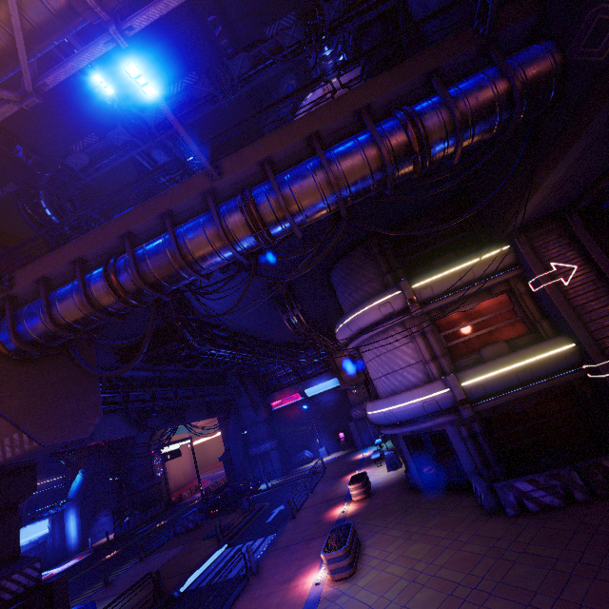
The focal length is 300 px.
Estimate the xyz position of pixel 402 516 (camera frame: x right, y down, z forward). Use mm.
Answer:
(4212, 9142, 13148)

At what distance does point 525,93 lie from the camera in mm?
7777

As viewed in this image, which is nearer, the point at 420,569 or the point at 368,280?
the point at 420,569

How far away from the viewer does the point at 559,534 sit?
27.8 ft

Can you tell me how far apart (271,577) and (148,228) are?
1400cm

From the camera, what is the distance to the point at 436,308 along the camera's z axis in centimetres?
1455

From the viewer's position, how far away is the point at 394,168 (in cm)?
851

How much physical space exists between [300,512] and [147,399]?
42.1 ft

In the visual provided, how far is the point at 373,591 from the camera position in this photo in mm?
9008

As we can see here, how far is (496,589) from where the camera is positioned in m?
7.41

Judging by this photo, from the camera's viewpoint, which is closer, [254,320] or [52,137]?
[52,137]

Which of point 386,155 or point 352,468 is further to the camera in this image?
point 352,468

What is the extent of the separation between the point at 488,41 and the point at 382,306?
963 centimetres

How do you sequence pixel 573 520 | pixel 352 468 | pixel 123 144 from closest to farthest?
1. pixel 573 520
2. pixel 123 144
3. pixel 352 468

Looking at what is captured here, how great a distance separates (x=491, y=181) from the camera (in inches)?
495

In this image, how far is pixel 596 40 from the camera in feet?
21.7

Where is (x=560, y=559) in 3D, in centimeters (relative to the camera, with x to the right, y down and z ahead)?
(641, 636, 761)

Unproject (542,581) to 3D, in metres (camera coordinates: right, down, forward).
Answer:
(5.58, 6.50, 7.13)

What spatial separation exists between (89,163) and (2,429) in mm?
14091

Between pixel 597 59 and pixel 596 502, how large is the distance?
11948mm

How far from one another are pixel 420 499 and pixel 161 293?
14.4 meters

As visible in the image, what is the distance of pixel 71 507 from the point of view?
1356 inches

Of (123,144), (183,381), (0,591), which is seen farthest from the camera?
(183,381)
